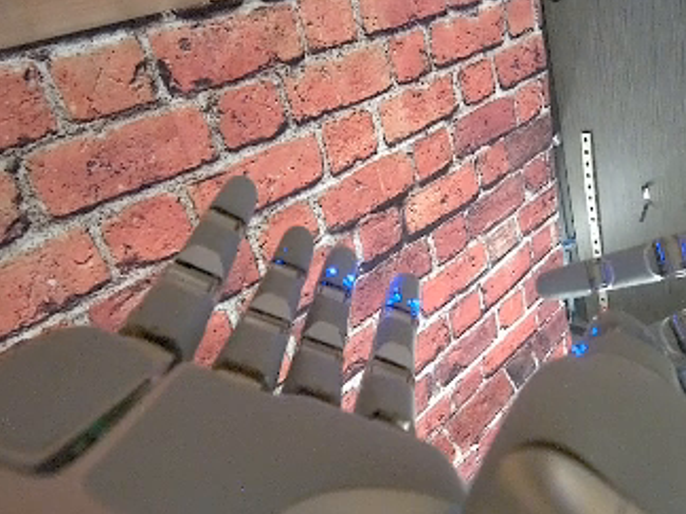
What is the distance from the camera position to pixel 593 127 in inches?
74.28

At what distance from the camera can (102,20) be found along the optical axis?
1.455 ft

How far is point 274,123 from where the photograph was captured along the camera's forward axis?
579 millimetres

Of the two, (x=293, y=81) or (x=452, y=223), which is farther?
(x=452, y=223)

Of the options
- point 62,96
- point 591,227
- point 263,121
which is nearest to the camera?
point 62,96

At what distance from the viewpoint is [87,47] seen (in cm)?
46.2

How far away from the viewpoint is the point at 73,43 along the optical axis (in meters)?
0.454

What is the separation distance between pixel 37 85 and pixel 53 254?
140mm

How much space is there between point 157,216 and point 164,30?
176mm

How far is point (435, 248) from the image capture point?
77.4 cm

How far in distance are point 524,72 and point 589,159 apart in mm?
1261

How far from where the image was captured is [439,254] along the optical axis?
78.2 centimetres

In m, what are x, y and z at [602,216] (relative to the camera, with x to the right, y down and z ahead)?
(1.114, -0.156, 1.999)

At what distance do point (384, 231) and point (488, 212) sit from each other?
0.843 ft

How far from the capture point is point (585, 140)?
1.930 m

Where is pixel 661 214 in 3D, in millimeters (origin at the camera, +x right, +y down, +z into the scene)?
(1231, -148, 1794)

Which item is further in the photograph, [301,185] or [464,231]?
[464,231]

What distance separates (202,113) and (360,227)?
25.2 centimetres

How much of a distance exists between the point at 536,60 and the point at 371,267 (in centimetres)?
54.6

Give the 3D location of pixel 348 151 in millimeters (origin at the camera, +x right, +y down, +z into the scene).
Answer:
(8, -132, 650)

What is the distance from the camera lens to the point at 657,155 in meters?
1.730

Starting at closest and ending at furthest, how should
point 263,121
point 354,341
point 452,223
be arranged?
point 263,121, point 354,341, point 452,223

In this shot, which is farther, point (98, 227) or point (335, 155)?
point (335, 155)
